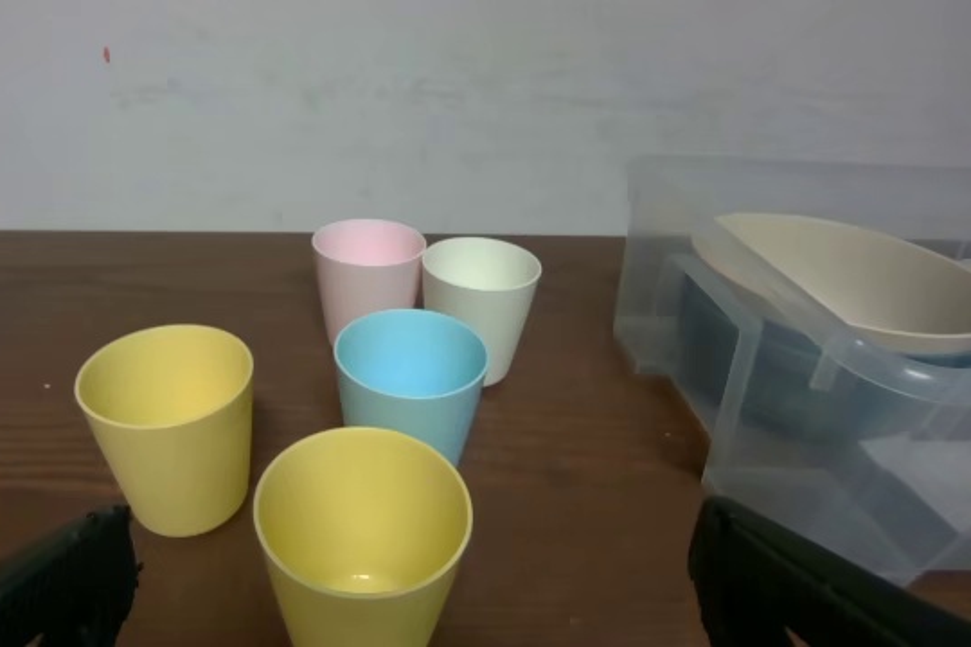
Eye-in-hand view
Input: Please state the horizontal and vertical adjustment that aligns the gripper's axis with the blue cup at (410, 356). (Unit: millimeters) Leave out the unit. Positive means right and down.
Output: 5, 85
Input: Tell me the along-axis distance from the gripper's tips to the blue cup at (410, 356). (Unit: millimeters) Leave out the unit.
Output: 211
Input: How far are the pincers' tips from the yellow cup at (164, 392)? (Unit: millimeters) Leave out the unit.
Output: 231
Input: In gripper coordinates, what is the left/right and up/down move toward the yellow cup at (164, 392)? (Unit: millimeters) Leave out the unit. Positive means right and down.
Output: -120, 88
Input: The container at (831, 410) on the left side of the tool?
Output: no
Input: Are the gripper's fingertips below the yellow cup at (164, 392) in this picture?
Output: yes
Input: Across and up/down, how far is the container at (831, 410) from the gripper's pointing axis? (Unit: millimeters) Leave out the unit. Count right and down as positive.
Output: 172, 60
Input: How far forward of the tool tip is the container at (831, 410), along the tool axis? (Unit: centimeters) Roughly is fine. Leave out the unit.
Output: 12
